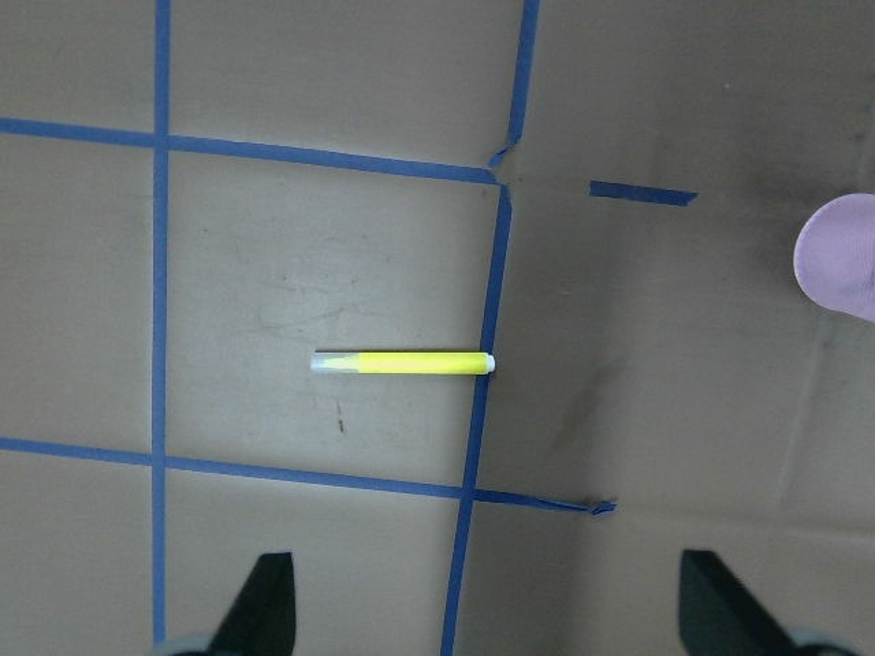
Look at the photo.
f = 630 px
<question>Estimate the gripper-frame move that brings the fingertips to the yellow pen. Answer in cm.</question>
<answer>6.8 cm to the left; 0.3 cm up; 30.2 cm forward</answer>
